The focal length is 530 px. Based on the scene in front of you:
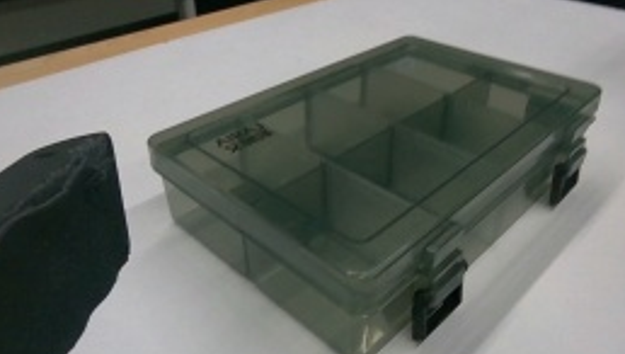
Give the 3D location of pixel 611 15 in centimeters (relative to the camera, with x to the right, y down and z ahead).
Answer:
(32.6, -17.6, 54.8)

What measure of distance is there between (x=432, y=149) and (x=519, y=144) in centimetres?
4.0

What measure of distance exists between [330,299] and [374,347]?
0.097 ft

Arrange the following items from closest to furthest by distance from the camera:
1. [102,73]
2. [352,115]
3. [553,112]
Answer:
[553,112]
[352,115]
[102,73]

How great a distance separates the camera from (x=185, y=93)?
387 millimetres

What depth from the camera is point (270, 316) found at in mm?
214

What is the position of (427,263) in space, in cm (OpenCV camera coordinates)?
(4.1, 3.0, 18.2)

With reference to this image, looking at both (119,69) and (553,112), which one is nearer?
(553,112)

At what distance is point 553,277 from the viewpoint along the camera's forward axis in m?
0.23

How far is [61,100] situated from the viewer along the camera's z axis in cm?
38.0

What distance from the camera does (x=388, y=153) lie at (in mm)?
265

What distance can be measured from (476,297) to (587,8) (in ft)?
1.61

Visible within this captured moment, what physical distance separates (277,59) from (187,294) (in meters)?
0.26

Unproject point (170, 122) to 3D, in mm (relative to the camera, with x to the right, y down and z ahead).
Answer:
(-92, -36, 350)

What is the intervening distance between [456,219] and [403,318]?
4.3 cm

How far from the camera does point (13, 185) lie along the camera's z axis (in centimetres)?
7.3

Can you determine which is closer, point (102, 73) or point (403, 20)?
point (102, 73)

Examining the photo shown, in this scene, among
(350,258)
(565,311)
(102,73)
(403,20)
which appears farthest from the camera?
(403,20)

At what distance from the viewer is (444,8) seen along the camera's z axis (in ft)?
1.86

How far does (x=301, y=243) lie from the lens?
7.06 inches

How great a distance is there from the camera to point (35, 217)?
0.07 meters

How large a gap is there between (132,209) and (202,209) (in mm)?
61
